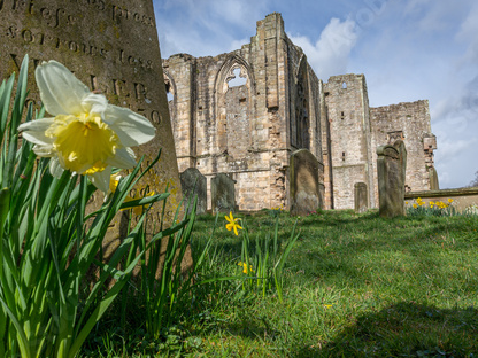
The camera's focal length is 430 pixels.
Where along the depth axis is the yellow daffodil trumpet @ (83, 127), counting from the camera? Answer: roughly 28.4 centimetres
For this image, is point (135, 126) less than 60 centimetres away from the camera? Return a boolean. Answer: true
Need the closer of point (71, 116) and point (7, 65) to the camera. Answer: point (71, 116)
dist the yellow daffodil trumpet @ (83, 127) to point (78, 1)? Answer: roughly 16.9 centimetres
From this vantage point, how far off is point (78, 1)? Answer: roughly 38.9 centimetres
